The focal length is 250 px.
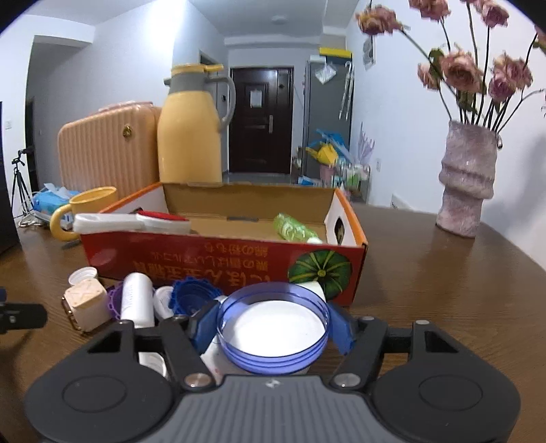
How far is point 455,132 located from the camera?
15.15 inches

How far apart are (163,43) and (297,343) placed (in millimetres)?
3179

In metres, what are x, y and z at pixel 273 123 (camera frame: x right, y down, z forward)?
(-0.007, -2.225, 4.232)

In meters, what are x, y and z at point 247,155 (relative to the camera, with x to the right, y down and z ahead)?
(-0.493, -1.692, 4.540)

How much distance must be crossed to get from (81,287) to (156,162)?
0.370 meters

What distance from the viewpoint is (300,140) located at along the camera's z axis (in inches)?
167.84

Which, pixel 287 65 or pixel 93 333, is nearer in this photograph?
pixel 93 333

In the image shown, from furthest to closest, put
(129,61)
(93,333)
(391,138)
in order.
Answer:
1. (129,61)
2. (391,138)
3. (93,333)

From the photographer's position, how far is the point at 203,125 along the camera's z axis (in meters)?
0.449

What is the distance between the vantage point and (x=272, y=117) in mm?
4191

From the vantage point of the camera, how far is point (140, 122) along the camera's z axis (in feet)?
1.402

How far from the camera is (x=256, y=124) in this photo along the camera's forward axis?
4.276 meters

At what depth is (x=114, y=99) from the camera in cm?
222.7

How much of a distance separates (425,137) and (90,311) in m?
1.326

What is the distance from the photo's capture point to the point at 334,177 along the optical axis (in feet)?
7.317

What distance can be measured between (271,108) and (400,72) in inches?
134.44

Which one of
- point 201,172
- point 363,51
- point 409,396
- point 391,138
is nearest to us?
point 409,396

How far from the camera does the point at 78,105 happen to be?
2.240m

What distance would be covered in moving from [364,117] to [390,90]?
2.431ft

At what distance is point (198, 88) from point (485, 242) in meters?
0.701

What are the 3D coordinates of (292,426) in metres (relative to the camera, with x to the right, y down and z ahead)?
(0.004, 0.036, 0.041)

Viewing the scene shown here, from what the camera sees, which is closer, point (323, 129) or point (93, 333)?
point (93, 333)

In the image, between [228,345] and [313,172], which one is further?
[313,172]
